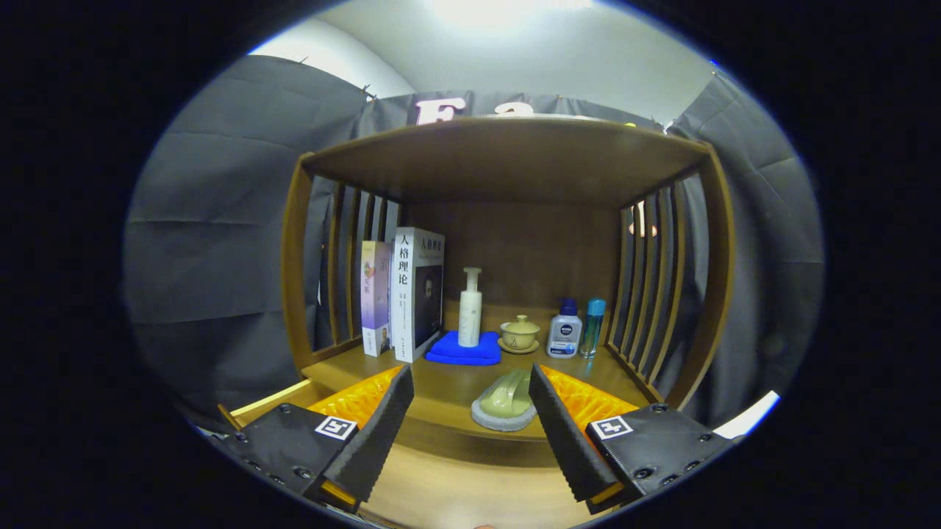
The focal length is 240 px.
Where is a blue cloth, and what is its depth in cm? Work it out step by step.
Pixel: (445, 353)
Opposite edges: (432, 347), (500, 349)
Size in pixels = sqrt((500 - 432)**2 + (349 - 347)**2) = 68 px
Real size ~ 12.7 cm
Distance = focal length * real size / size in pixels = 240 * 12.7 / 68 = 44.8 cm
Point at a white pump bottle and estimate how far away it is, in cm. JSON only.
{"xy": [472, 298], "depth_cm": 46.5}
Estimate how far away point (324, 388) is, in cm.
27.1
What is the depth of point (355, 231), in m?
0.42
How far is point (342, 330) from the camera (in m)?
0.41
